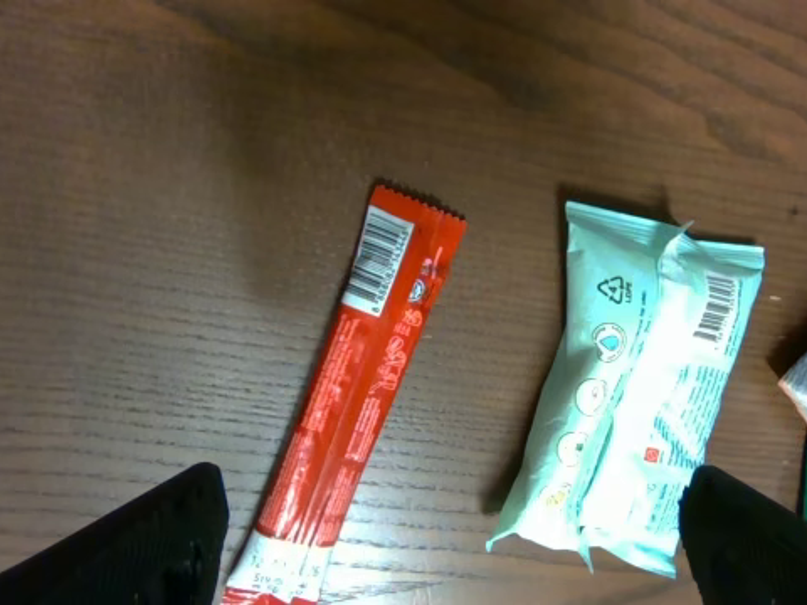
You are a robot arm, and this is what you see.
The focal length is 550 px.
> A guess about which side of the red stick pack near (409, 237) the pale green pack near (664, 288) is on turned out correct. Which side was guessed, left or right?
Right.
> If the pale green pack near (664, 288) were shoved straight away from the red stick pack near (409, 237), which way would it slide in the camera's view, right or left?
Right.
